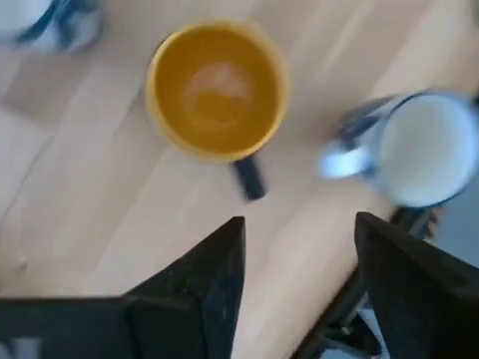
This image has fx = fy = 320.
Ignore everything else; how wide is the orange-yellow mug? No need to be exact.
~8 centimetres.
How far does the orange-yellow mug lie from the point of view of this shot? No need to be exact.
~22 centimetres.
